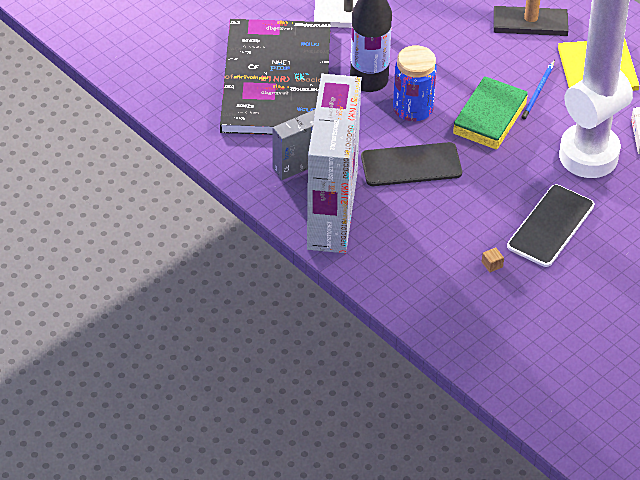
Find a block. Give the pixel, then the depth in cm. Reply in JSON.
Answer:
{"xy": [492, 260], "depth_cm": 289.0}

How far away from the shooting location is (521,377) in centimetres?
278.3

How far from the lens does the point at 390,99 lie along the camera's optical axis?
123.19 inches

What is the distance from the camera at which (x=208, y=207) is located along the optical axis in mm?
3947

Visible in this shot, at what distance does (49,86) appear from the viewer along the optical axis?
4.157 meters

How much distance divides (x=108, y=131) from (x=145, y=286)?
41.3 cm

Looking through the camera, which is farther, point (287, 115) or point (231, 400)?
point (231, 400)

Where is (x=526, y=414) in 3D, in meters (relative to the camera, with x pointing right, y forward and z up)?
(0.278, 2.742, -0.235)

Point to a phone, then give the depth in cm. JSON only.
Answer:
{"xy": [411, 164], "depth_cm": 302.9}

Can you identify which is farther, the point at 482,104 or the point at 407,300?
the point at 482,104

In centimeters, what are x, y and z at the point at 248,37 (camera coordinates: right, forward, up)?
(-11.2, 318.8, 31.7)

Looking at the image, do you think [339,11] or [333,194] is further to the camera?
[339,11]

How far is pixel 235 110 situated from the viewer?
308.3 centimetres

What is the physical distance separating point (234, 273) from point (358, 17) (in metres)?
0.920

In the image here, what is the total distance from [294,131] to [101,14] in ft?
1.539

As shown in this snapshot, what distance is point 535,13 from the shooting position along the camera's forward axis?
3.212m

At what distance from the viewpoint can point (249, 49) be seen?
3171 mm

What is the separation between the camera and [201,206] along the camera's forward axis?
12.954 feet

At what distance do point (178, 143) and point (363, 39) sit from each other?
319 millimetres
